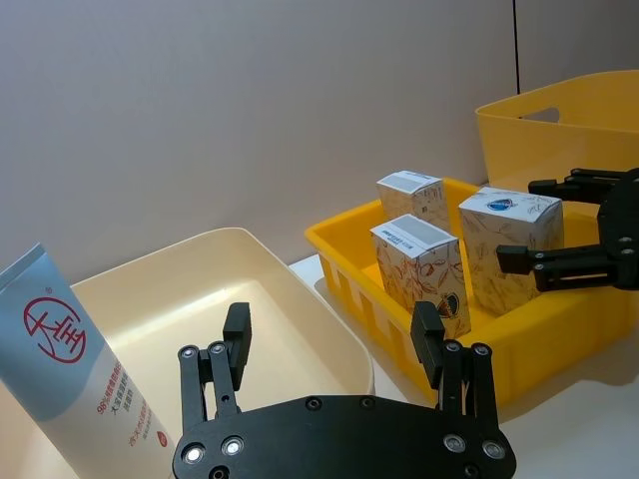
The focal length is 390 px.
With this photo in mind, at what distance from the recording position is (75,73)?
0.370m

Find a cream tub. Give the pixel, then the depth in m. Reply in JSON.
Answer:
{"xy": [201, 250], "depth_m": 0.457}

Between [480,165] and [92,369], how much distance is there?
1.815 feet

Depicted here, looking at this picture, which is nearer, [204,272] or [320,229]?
[320,229]

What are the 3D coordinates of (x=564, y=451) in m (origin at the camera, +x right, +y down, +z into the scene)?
(0.140, 0.119, 0.220)

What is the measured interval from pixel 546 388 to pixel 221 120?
1.271 feet

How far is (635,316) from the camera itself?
10.67 inches

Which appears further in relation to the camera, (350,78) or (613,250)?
(350,78)

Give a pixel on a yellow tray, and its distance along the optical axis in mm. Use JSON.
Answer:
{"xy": [519, 349], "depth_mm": 232}

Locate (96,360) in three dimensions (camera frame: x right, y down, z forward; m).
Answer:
(-0.123, 0.066, 0.215)

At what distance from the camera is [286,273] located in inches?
13.15

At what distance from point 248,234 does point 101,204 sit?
0.159 metres

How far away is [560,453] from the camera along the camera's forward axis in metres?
0.220

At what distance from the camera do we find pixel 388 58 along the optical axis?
47.9cm

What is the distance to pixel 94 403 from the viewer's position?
0.199m

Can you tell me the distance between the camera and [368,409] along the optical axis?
0.404ft

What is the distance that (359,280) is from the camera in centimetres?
30.3

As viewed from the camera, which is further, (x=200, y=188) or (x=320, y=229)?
(x=200, y=188)

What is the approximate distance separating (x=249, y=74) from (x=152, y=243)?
0.219 meters

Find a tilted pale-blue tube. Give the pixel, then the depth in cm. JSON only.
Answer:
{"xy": [60, 360], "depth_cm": 19.1}
